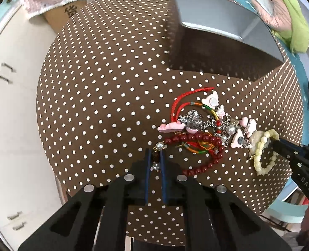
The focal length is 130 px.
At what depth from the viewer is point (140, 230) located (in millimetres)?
112

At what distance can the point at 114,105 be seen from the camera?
126 mm

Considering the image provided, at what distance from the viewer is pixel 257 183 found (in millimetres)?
122

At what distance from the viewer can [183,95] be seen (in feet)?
0.424

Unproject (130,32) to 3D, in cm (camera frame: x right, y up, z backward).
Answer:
(-3.3, 12.3, -13.7)

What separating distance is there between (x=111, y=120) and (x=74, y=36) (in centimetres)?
15.4

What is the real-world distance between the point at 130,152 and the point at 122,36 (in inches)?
5.70

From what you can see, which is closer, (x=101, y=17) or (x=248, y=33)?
(x=248, y=33)

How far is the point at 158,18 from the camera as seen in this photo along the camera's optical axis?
14.1 centimetres

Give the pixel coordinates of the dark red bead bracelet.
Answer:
[199, 140]

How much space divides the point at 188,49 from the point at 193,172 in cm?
11.3

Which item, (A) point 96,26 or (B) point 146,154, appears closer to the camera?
(B) point 146,154

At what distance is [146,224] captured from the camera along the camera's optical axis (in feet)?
0.372

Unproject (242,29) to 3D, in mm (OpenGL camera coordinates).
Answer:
(133, 142, -117)

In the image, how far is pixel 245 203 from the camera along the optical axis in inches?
4.66

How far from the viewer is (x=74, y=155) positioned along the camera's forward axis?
0.388 feet

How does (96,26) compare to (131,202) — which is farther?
(96,26)

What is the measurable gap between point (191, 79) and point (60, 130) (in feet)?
0.524
